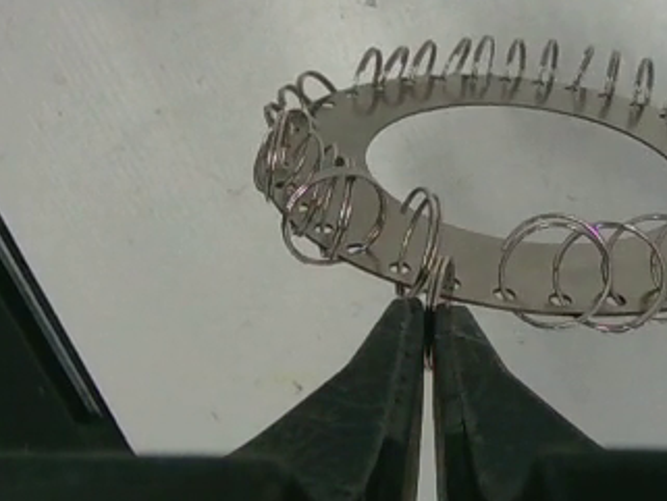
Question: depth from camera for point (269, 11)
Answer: I'd say 36.1 cm.

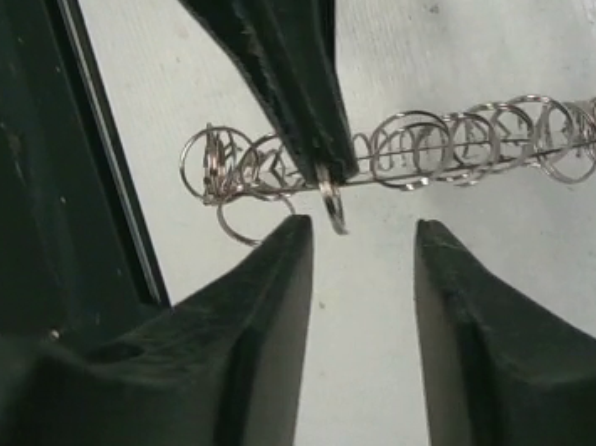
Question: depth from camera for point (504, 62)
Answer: I'd say 33.3 cm.

